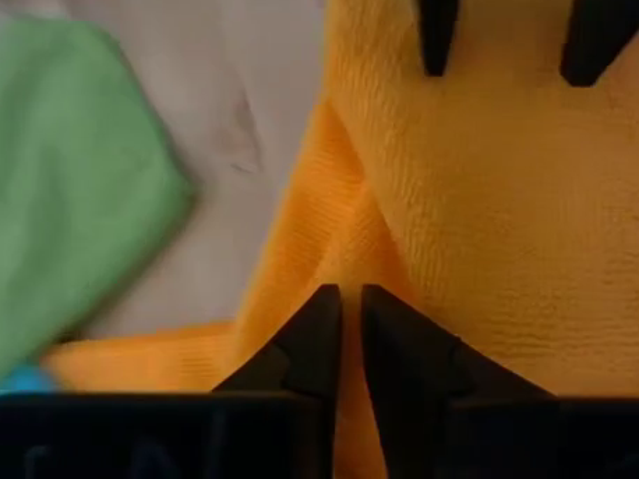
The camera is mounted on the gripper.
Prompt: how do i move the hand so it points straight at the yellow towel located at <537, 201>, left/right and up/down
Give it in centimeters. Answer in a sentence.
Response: Move the gripper 5.0 cm to the right and 2.1 cm up.

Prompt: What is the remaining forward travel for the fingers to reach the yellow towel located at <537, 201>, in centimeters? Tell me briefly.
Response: Close to 2.1 cm.

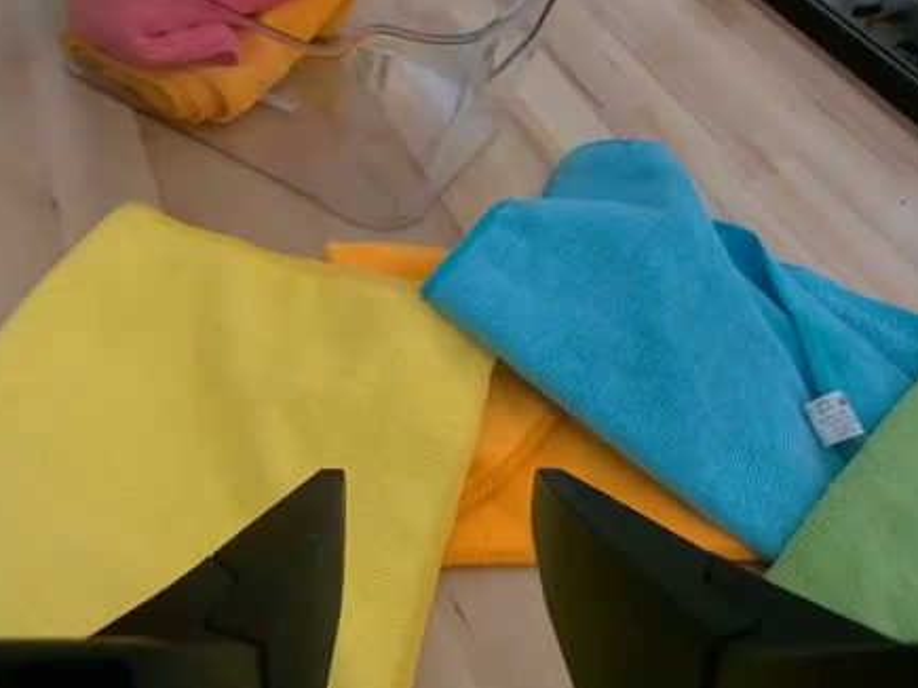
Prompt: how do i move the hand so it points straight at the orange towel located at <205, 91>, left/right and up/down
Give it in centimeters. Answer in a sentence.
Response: Move the gripper 10.6 cm to the left and 6.9 cm up.

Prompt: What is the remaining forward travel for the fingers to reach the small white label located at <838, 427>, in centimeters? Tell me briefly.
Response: Close to 17.7 cm.

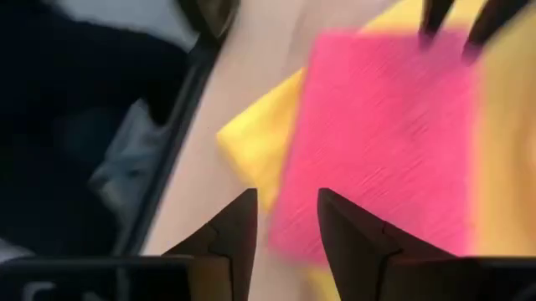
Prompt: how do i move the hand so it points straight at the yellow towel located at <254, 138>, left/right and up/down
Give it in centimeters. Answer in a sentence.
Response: Move the gripper 1.8 cm to the left and 0.0 cm up.

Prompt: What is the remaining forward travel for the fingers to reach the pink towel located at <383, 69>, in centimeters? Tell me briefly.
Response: Close to 8.6 cm.

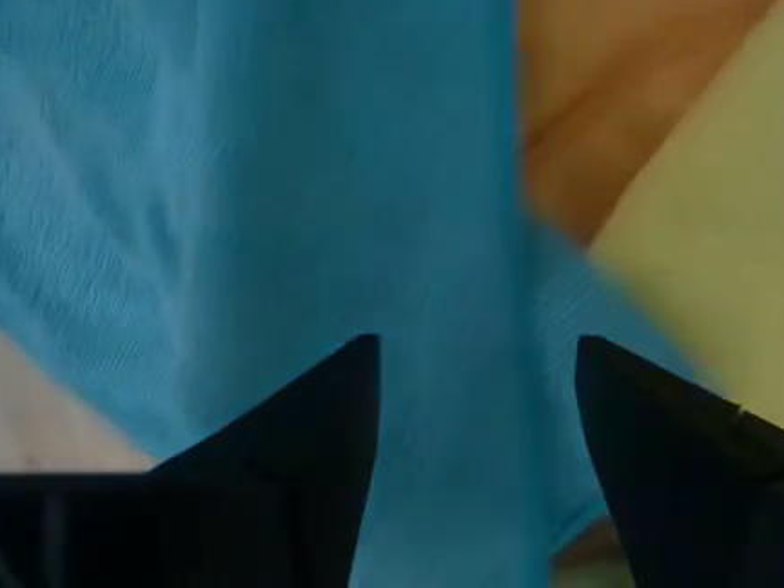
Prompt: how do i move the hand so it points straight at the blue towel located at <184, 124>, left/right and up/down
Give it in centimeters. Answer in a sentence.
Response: Move the gripper 8.6 cm to the left and 3.6 cm up.

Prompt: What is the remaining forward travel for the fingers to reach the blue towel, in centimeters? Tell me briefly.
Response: Close to 8.2 cm.

